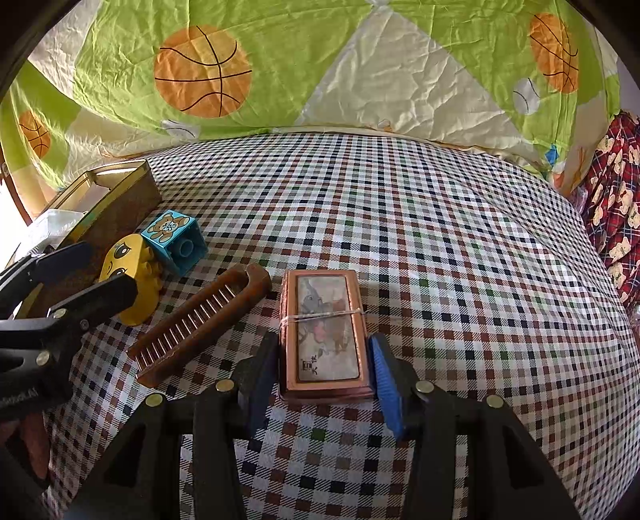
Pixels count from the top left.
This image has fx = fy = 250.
If the image were mistakenly rotated 180 degrees, which side of centre would the brown comb at (x=214, y=309) land on, left or right?
[A] left [B] right
B
For the brown comb at (x=214, y=309) to be kept by the crop, which half of the frame should be trimmed off, right or left?
[A] left [B] right
B
